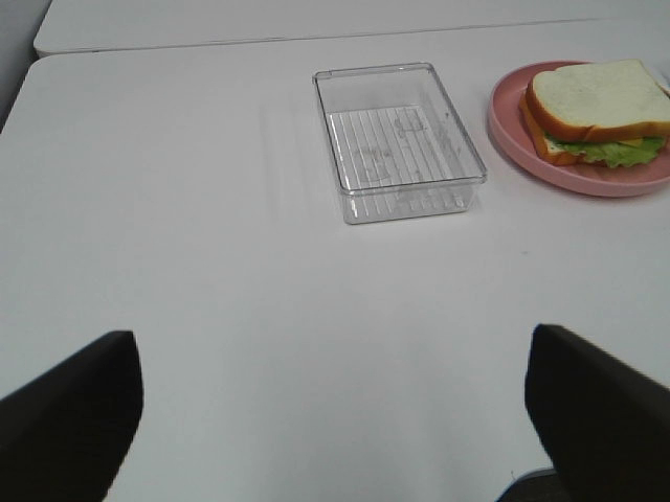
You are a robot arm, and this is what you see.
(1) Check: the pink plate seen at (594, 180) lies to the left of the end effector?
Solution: no
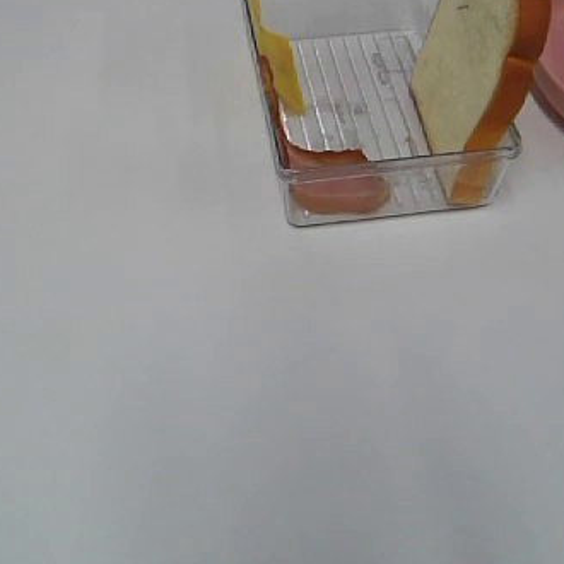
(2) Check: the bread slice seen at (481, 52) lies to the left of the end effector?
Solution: no
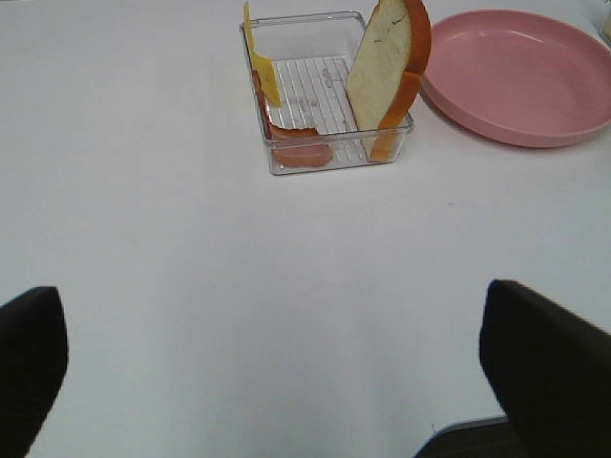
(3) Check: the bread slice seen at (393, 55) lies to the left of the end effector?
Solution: no
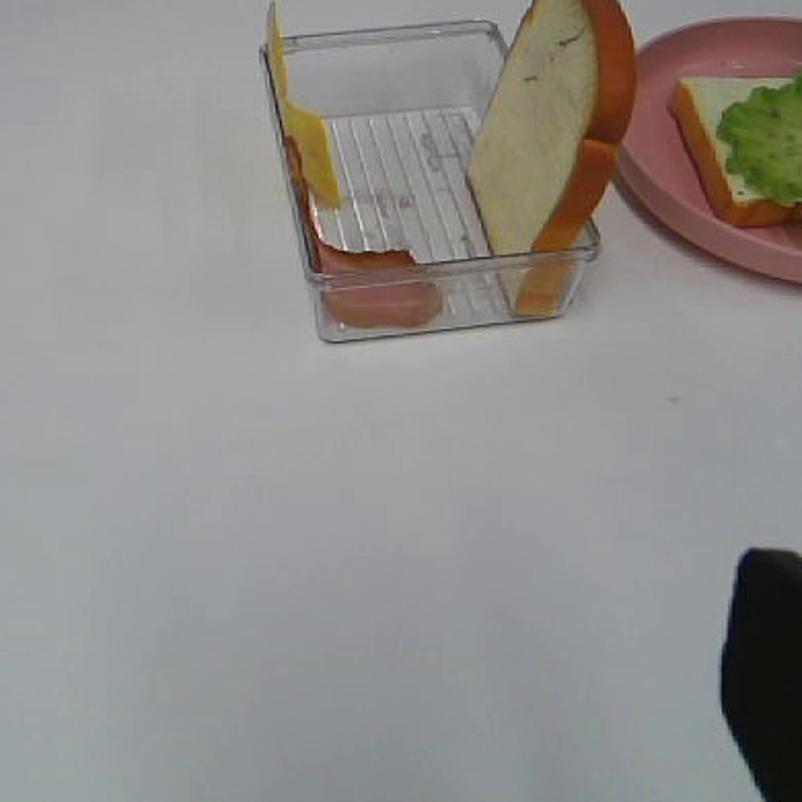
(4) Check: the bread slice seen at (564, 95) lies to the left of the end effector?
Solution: no
